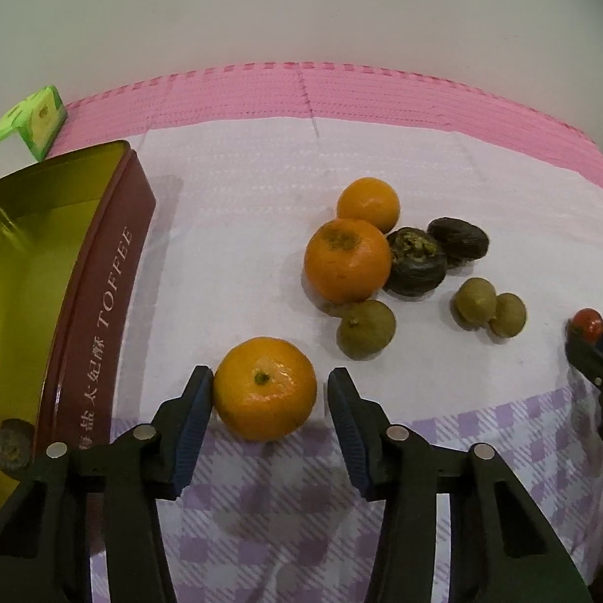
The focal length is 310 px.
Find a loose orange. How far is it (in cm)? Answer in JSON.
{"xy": [265, 390], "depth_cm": 10.5}
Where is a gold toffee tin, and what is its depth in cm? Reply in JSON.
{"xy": [90, 276], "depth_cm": 12.2}
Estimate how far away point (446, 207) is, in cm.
18.6
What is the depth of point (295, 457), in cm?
11.9
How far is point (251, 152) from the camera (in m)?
0.22
